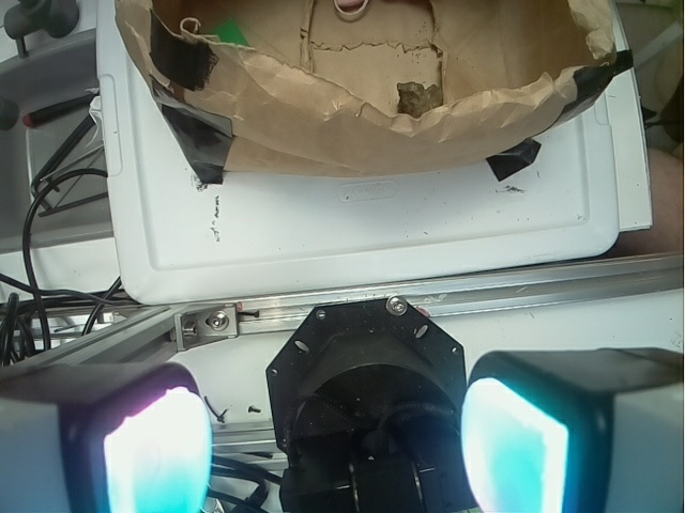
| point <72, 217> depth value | 0.313 m |
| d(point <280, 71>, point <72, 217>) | 0.269 m |
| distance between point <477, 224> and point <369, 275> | 0.094 m |
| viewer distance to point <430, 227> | 0.276 m |
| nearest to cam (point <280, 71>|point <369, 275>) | point <280, 71> |
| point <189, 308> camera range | 0.279 m |
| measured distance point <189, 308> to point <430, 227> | 0.201 m |
